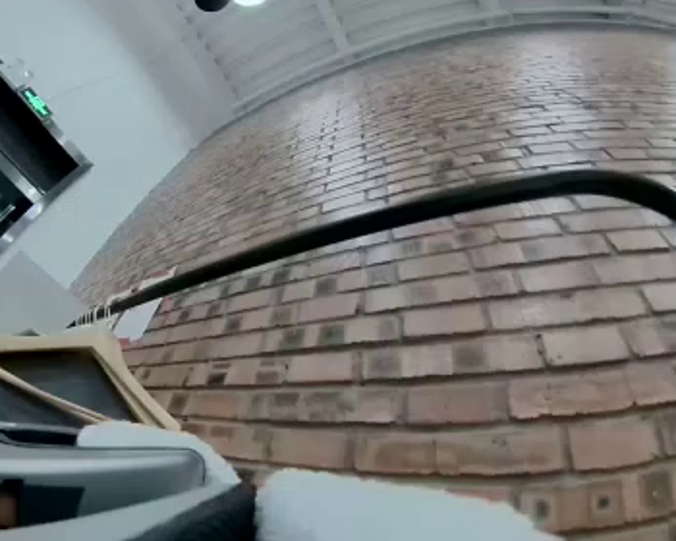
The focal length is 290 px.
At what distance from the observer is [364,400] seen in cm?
36.3

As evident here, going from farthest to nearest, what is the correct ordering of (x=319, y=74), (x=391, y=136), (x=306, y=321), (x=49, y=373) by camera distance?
1. (x=319, y=74)
2. (x=391, y=136)
3. (x=306, y=321)
4. (x=49, y=373)

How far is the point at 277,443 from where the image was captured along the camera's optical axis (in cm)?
34.6

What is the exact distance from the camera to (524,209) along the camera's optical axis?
0.543 metres

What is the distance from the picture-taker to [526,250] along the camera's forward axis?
471mm

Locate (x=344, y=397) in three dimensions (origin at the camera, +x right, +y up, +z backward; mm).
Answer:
(14, -169, -374)

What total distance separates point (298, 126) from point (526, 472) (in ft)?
5.758

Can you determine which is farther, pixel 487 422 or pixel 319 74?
pixel 319 74

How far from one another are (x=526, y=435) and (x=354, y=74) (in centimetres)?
283.9

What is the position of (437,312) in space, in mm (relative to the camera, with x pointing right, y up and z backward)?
(149, -57, -436)

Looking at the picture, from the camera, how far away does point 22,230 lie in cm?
129.2

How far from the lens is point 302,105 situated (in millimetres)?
2135

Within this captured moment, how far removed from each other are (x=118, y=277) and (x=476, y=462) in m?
1.447

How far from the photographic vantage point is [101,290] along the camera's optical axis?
110.5 cm

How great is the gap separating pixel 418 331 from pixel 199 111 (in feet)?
13.070

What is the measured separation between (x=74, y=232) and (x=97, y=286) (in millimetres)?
944

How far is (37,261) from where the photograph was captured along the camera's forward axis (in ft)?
4.432

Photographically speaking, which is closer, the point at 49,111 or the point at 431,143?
the point at 431,143

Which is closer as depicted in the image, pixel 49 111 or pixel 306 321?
pixel 306 321

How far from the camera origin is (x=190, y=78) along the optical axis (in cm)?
324.5

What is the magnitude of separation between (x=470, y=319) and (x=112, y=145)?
9.970ft

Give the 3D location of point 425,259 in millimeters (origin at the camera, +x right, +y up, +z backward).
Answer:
(153, 21, -525)

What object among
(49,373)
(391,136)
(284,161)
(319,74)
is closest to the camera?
(49,373)
